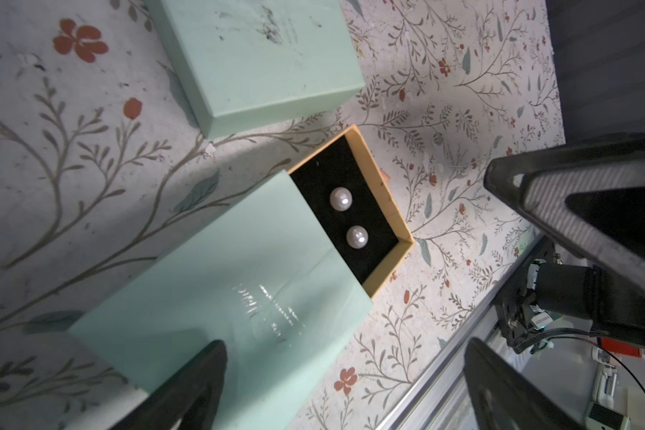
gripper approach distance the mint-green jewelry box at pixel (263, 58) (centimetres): 7.0
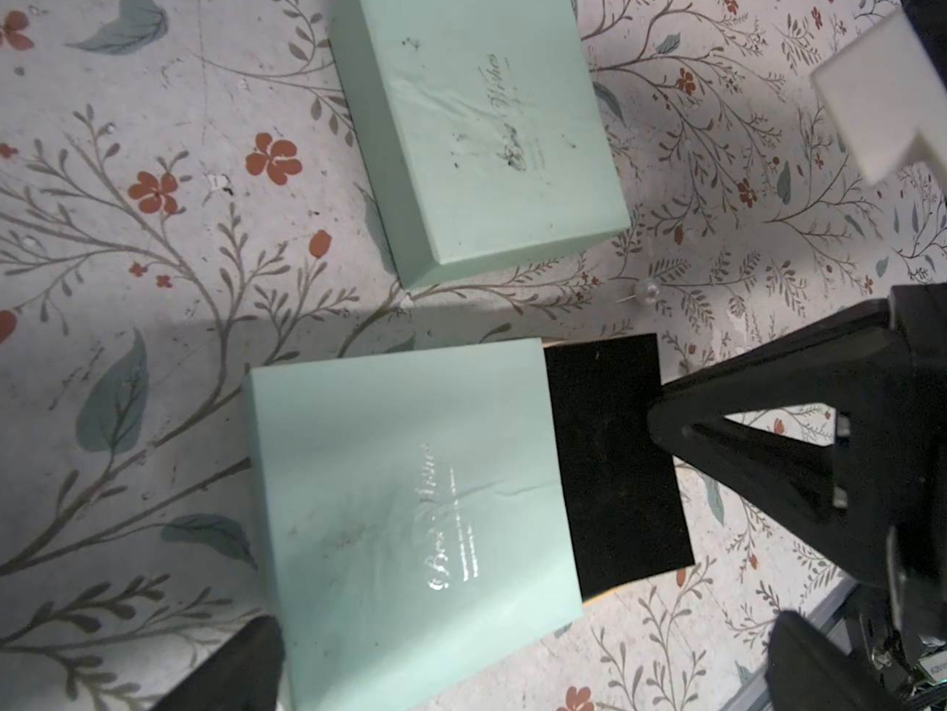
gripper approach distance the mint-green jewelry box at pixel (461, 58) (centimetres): 13.2
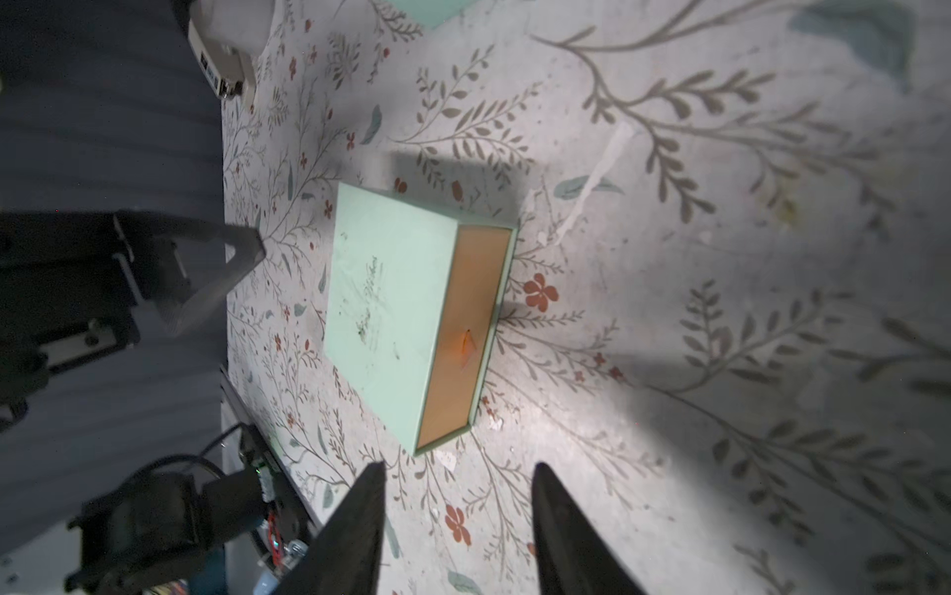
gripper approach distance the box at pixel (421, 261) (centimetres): 5.3
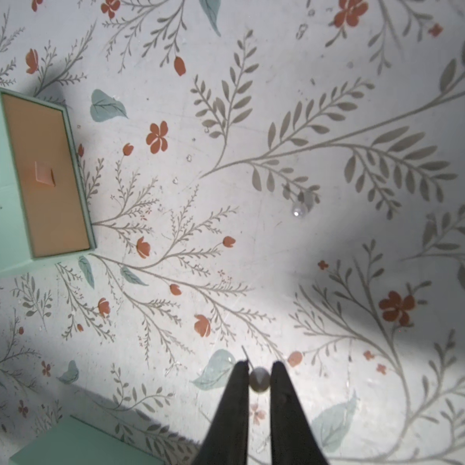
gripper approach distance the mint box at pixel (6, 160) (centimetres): 7.6
